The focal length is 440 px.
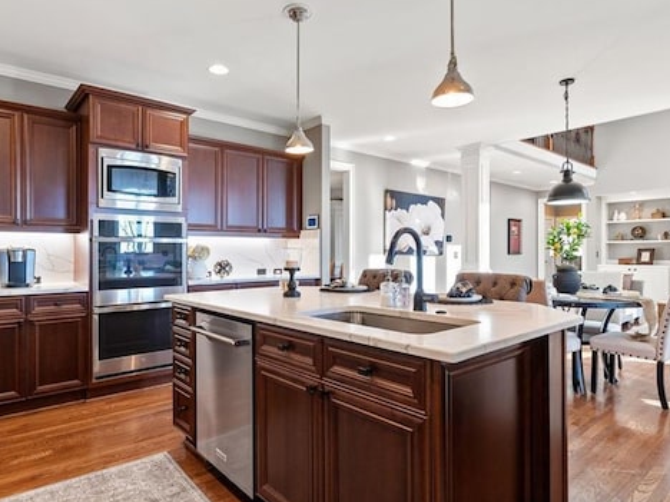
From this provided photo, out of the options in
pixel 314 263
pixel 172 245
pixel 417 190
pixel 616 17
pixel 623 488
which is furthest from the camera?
pixel 417 190

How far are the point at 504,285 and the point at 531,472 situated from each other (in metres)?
1.46

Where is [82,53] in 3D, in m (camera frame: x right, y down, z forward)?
(-1.88, -1.47, 3.48)

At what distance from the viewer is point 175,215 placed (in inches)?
158

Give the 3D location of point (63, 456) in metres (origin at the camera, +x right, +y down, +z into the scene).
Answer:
(-1.57, 1.20, 2.58)

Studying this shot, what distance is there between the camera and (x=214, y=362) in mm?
2233

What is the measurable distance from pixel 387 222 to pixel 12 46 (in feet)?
15.0

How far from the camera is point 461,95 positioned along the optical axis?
6.98 feet

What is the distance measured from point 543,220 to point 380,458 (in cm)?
976

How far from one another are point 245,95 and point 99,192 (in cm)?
164

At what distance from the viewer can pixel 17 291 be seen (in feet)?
10.8

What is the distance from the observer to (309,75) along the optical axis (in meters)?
3.82

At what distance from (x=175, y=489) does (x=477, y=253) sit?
472cm

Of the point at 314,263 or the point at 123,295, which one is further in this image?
the point at 314,263

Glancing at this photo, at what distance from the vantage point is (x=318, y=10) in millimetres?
2817

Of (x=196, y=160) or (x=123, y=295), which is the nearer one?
(x=123, y=295)

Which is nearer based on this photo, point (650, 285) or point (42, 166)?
point (42, 166)

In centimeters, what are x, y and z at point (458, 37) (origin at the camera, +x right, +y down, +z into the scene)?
(87, -148, 311)

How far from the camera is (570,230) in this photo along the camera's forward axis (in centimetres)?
520

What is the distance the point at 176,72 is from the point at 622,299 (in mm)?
4218

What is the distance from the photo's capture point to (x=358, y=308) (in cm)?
207

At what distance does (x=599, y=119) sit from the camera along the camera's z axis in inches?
194

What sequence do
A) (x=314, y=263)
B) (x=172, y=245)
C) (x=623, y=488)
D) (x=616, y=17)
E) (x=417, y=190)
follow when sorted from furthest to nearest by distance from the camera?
(x=417, y=190) → (x=314, y=263) → (x=172, y=245) → (x=616, y=17) → (x=623, y=488)
